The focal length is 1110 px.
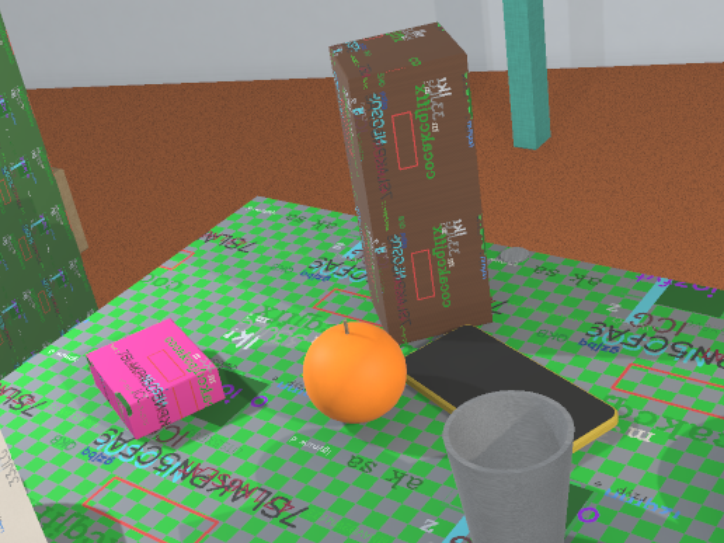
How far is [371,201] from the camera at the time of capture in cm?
74.9

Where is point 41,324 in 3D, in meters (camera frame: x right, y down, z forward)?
(-0.466, 0.077, 1.586)

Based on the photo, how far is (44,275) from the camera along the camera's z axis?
1.57m

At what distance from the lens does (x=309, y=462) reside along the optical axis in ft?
2.33

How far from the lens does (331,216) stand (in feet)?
3.28

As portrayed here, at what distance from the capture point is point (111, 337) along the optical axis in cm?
87.9

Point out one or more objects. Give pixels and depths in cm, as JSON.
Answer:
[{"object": "cup", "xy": [517, 498], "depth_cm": 55.2}, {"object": "box", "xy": [414, 178], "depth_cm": 74.8}]

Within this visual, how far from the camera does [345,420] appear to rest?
719 millimetres

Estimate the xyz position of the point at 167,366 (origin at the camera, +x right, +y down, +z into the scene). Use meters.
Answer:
(-0.138, 0.068, 0.778)

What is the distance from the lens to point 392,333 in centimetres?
80.4

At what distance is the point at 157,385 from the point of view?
0.76m

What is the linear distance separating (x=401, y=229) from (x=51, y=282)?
95.2 cm
